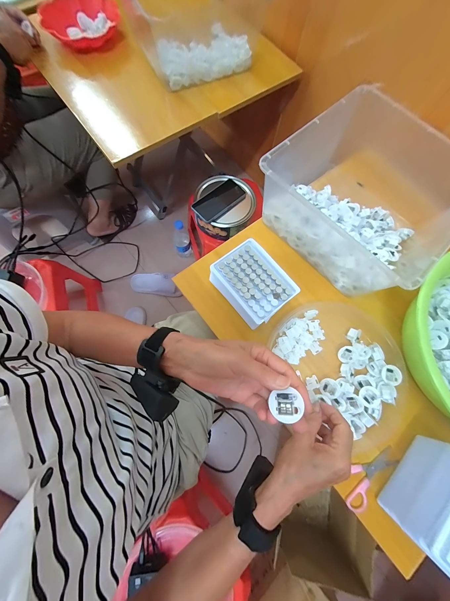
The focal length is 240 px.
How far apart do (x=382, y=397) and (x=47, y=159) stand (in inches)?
37.35

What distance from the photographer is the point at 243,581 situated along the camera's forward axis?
51.8 centimetres

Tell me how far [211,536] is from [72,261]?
3.176 feet

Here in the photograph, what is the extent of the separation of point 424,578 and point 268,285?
3.479 ft

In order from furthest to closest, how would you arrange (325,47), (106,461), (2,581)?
(325,47) → (106,461) → (2,581)

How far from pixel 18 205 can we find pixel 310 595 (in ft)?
4.025

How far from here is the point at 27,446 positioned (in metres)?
0.180

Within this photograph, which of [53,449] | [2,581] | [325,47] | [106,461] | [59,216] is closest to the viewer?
[2,581]

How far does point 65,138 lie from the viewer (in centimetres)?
65.3

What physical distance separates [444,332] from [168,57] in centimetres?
83.3

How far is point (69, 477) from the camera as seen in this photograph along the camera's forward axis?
19.7 centimetres

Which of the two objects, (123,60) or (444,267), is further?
(123,60)

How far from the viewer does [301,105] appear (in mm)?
790

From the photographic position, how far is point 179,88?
0.612m

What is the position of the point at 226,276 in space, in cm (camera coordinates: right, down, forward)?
(0.3, -4.2, 40.4)

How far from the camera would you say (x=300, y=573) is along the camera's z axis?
0.536 m

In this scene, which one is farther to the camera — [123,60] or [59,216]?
[59,216]

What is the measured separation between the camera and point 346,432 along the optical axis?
0.924ft

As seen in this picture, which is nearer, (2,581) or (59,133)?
(2,581)

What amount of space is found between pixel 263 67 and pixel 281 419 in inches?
33.85

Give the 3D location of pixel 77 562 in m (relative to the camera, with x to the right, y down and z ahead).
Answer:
(-0.106, 0.188, 0.169)

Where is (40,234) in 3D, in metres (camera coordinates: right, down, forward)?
(-0.807, -0.287, 1.031)

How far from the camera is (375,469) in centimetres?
37.8
